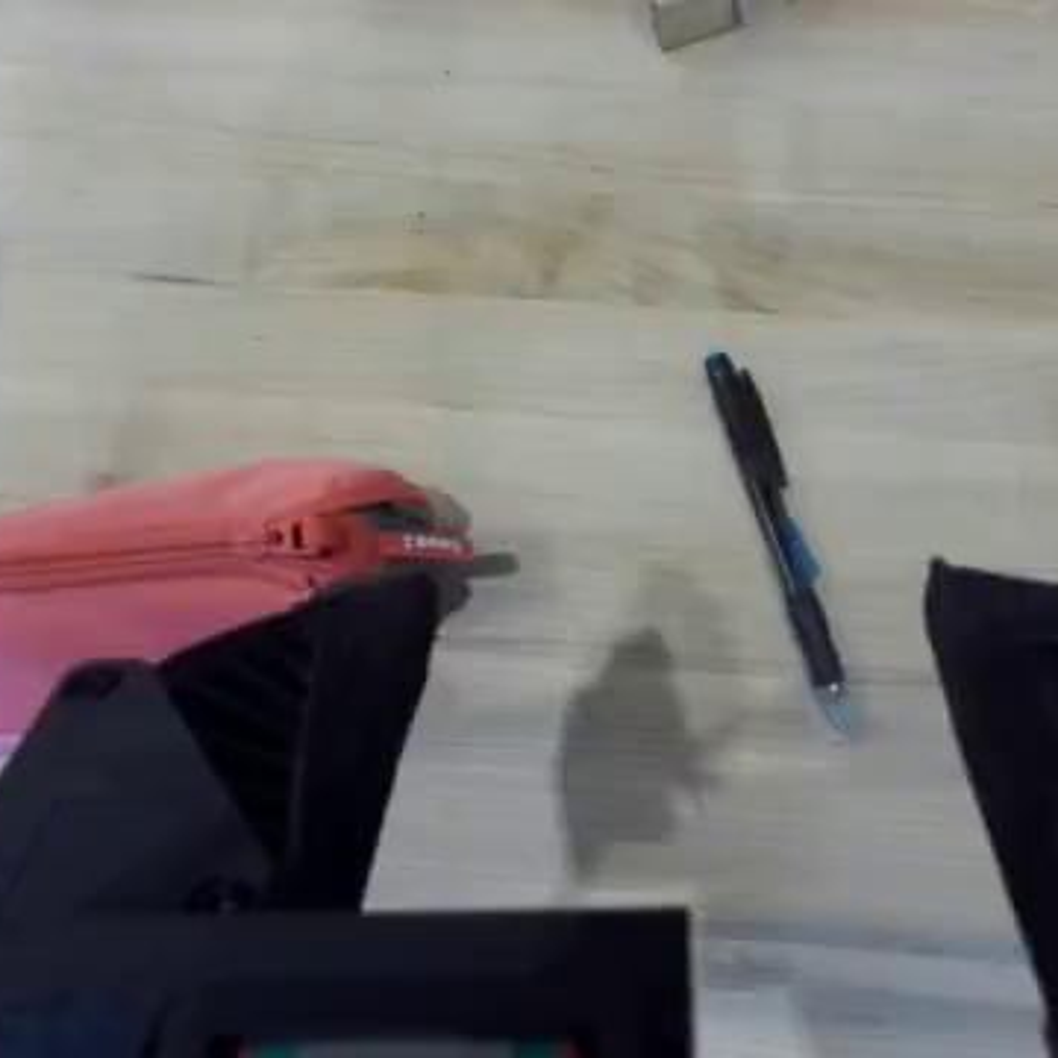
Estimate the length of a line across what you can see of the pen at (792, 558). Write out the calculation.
Real span ~ 14.3 cm
Edges: (722, 353), (851, 729)
Span in pixels = sqrt((851 - 722)**2 + (729 - 353)**2) = 398 px
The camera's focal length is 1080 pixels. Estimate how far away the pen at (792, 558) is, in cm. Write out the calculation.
Distance = focal length * real span / span in pixels = 1080 * 14.3 / 398 = 38.8 cm
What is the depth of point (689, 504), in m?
0.40
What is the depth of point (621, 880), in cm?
36.8
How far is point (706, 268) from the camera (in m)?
0.41
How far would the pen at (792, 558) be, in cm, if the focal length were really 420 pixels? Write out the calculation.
Distance = focal length * real span / span in pixels = 420 * 14.3 / 398 = 15.1 cm
